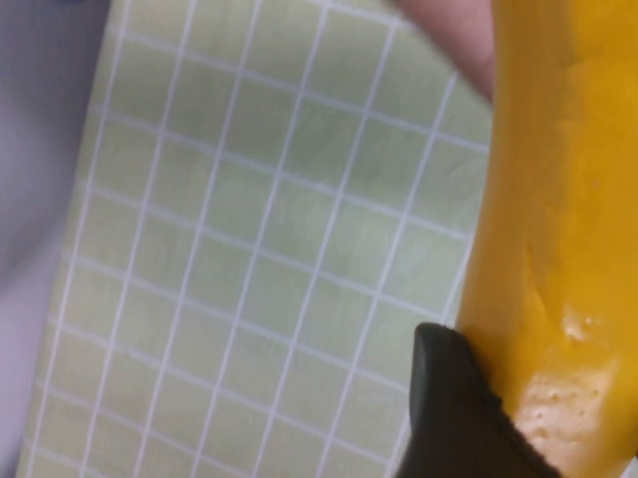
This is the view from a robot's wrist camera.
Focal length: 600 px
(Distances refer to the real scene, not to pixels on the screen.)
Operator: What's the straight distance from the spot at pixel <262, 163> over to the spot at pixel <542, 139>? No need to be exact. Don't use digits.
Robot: twenty-nine centimetres
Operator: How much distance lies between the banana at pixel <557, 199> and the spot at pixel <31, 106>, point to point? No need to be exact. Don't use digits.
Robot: forty-two centimetres
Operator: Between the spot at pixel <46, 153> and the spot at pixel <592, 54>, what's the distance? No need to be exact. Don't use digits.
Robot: forty-two centimetres
